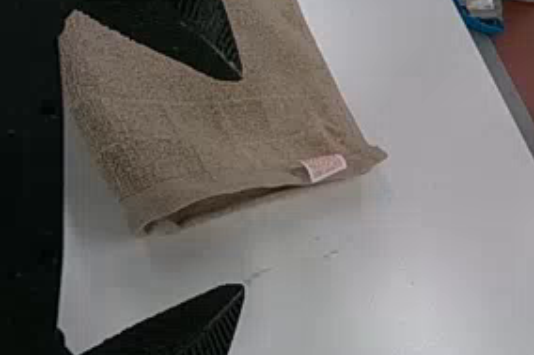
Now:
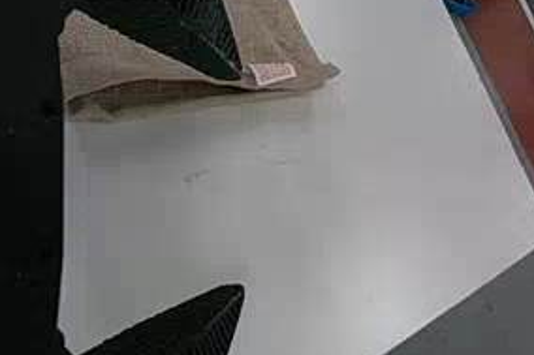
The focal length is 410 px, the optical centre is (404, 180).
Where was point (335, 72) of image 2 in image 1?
[383, 156]
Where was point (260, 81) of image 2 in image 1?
[313, 178]
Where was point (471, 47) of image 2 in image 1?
[500, 67]
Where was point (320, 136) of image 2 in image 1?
[369, 220]
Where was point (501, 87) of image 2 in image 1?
[532, 106]
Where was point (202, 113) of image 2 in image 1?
[259, 212]
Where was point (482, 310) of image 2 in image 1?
hidden
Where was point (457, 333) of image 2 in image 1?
out of view
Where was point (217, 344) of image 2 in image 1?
on the gripper
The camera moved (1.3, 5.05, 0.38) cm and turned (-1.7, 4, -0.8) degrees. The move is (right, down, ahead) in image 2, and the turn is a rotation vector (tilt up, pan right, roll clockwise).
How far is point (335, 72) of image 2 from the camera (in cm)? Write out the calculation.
Same point in image 1: (383, 156)
Lens distortion: small
Without the rotation = (383, 156) rotated by (1.7, -4, 0.8) degrees = (354, 143)
Shift in y = 143 - 72 = 71 px
Pixels from centre = 143 - 180 = -37 px
Depth = (focal length × move down - pixels from centre × move ahead) / shift = (410 × 5.05 - (-37) × 0.38) / 71 = (2070.5 - (-14.06)) / 71 = 2084.56 / 71 = 29.4 cm
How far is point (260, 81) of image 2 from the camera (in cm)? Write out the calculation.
Same point in image 1: (313, 178)
Lens distortion: small
Without the rotation = (313, 178) rotated by (1.7, -4, 0.8) degrees = (282, 164)
Shift in y = 164 - 81 = 83 px
Pixels from centre = 164 - 180 = -16 px
Depth = (focal length × move down - pixels from centre × move ahead) / shift = (410 × 5.05 - (-16) × 0.38) / 83 = (2070.5 - (-6.08)) / 83 = 2076.58 / 83 = 25.0 cm
